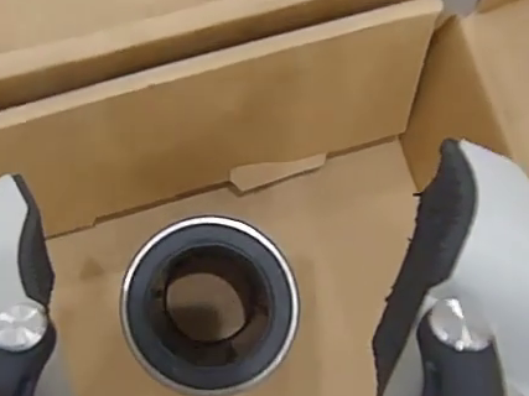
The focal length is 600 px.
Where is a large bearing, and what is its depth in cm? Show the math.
Location: (231, 254)
Endpoints: (210, 217), (210, 395)
Apparent span = 395 - 217 = 178 px
Physical span ≈ 5.0 cm
Distance = focal length × physical span / apparent span = 600 × 5.0 / 178 = 16.9 cm
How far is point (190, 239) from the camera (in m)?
0.170
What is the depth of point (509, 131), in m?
0.176
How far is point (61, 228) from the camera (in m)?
0.234
